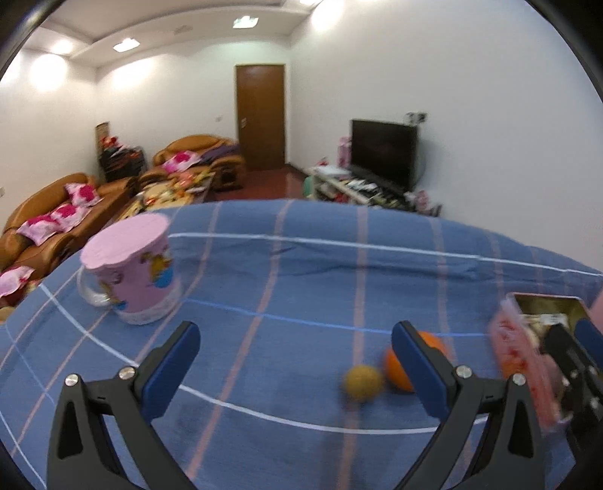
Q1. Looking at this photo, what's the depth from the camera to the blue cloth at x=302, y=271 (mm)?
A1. 241 millimeters

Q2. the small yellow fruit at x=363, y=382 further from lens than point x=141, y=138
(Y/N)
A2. N

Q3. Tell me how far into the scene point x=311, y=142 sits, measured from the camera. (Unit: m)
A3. 3.025 meters

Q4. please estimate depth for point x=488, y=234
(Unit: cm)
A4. 21.9 centimeters

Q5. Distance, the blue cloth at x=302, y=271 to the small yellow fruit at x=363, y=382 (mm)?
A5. 133 millimeters

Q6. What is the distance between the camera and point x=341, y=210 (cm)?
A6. 25.8 centimeters

